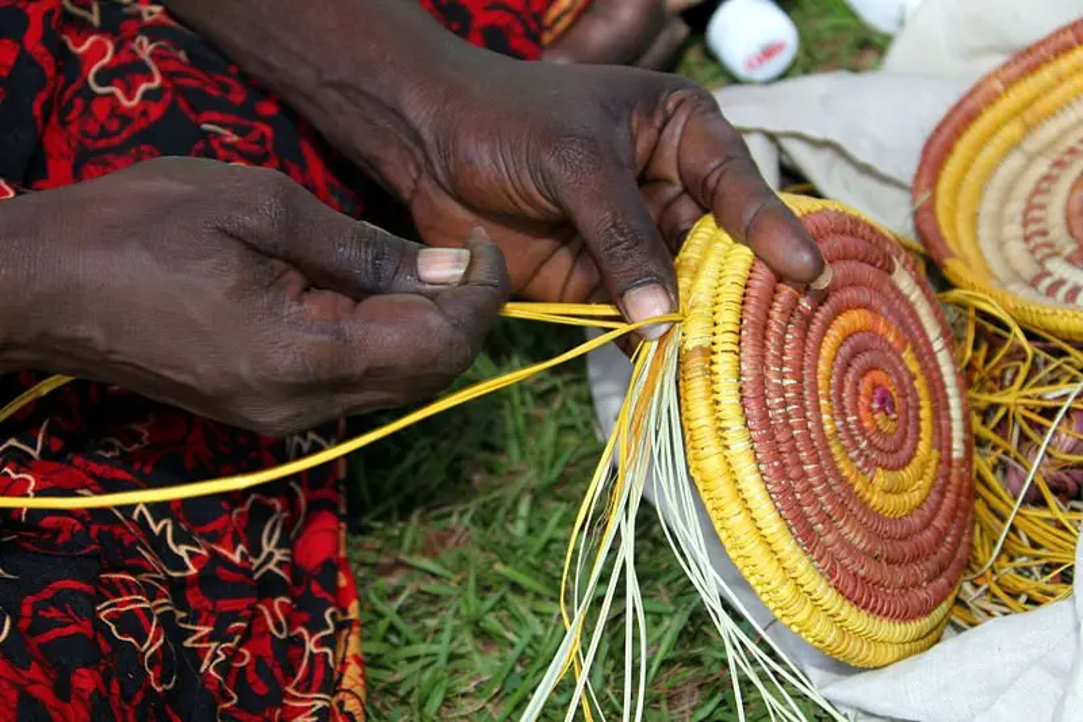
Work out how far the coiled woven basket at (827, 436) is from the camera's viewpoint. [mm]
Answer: approx. 621 mm
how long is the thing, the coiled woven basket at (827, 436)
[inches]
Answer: approx. 6.7 in
